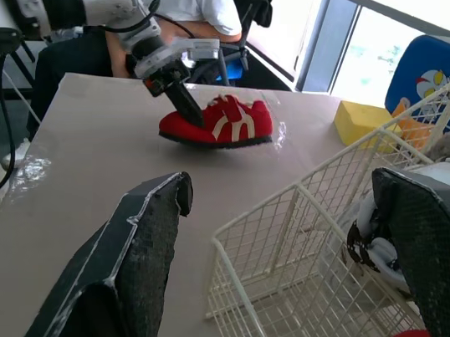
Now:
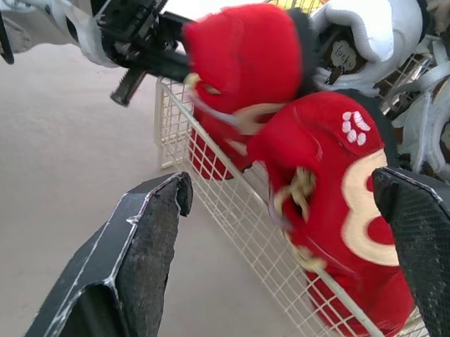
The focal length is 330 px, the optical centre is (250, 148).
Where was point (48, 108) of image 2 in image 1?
hidden
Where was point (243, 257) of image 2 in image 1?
out of view
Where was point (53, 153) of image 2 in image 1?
hidden
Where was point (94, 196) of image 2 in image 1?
out of view
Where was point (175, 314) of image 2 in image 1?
out of view
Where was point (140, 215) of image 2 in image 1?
on the gripper
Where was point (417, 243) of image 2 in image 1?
on the gripper
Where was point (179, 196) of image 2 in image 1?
on the gripper
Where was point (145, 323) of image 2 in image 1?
on the gripper
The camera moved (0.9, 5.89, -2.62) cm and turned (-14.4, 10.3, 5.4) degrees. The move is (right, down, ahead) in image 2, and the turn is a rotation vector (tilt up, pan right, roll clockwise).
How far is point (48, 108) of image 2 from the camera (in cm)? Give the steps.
In image 1: hidden, so can't triangulate
Depth ≈ 35.6 cm
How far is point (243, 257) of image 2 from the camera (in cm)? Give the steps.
In image 1: out of view, so can't triangulate
Depth ≈ 29.2 cm
